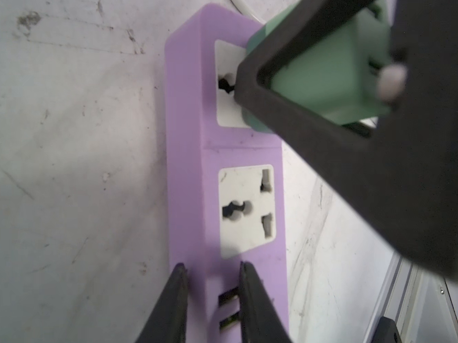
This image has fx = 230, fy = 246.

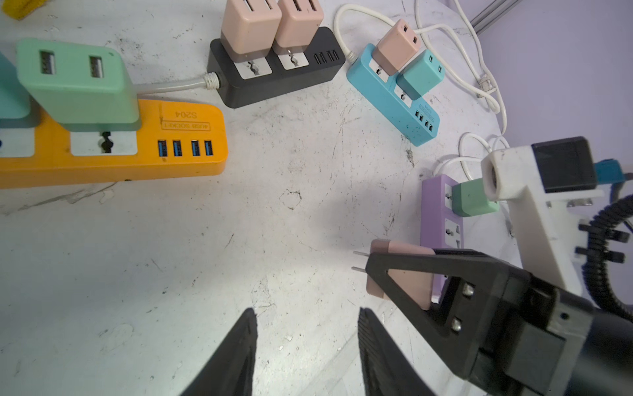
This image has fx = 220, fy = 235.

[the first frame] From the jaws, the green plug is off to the right as seen in the photo.
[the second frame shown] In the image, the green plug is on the right.
